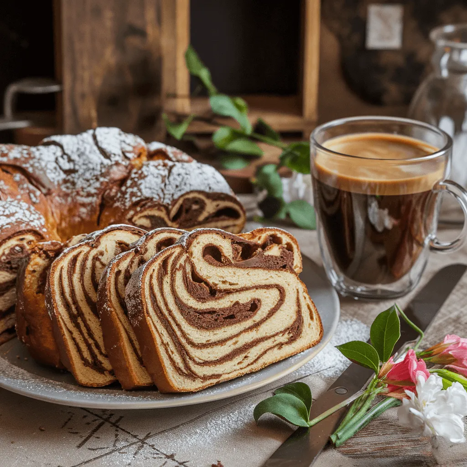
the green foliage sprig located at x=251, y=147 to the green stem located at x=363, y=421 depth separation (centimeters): 28.3
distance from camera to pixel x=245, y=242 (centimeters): 57.6
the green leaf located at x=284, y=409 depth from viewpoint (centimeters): 52.6
